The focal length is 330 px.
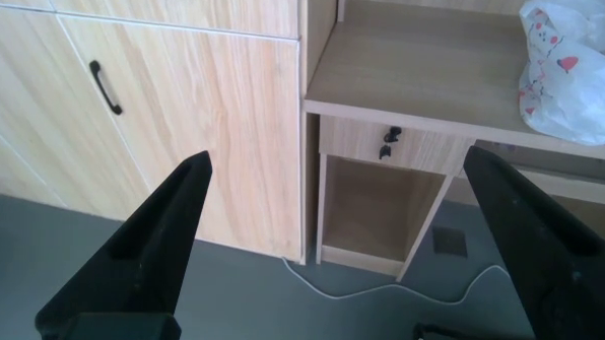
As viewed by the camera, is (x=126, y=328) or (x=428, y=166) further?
(x=428, y=166)

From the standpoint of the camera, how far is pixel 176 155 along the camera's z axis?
733mm

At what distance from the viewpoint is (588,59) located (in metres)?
0.46

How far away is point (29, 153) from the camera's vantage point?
87.0cm

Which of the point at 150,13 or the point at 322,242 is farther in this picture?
the point at 322,242

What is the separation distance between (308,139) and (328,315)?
21.24 inches

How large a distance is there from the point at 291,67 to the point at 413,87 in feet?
0.71

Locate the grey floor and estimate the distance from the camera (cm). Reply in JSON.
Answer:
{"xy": [234, 300], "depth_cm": 94.3}

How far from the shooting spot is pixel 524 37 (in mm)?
695

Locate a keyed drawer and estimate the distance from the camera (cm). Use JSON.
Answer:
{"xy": [393, 143], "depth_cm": 59.3}

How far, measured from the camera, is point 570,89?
46.5cm

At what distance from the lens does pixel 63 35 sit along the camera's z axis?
22.48 inches

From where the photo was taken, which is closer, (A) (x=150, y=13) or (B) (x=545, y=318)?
(B) (x=545, y=318)

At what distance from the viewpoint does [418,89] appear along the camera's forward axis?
57.9 cm

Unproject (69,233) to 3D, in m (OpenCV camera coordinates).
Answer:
(-0.720, 0.198, 1.044)

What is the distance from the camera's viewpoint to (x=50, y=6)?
53.9cm

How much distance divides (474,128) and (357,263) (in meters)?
0.57

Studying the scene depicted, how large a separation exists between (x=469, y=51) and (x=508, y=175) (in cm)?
65.3

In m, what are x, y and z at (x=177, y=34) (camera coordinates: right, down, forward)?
(-0.192, -0.208, 0.520)

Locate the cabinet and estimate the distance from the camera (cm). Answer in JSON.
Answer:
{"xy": [184, 118], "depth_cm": 64.5}
